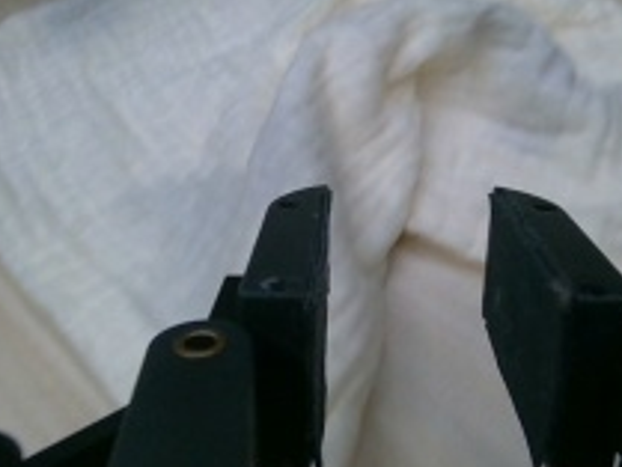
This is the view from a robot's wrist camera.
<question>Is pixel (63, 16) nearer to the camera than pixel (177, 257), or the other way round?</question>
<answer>pixel (177, 257)</answer>
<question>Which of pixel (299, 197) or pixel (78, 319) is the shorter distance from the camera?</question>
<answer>pixel (299, 197)</answer>
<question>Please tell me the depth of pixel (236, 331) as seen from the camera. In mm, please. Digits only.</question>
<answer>72</answer>
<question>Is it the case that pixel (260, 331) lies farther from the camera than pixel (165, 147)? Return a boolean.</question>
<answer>false</answer>
